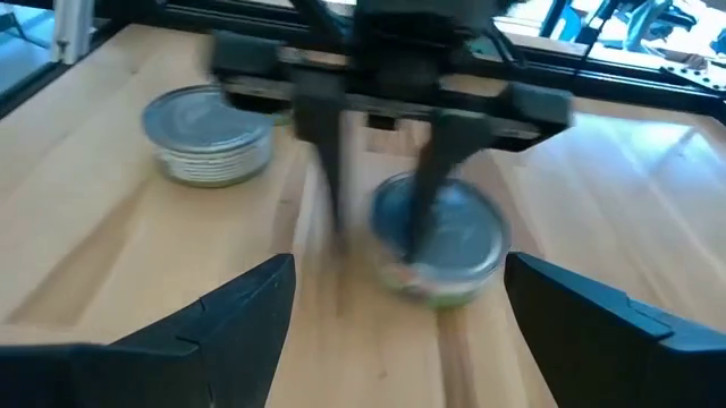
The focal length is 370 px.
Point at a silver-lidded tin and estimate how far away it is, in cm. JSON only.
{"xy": [210, 137], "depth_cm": 24.6}
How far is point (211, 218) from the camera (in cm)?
23.8
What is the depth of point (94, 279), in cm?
19.5
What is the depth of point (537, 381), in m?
0.193
